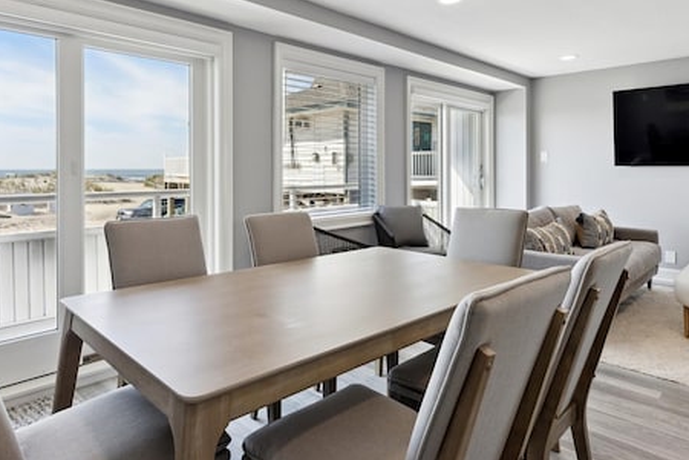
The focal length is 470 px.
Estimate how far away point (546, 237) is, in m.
3.53
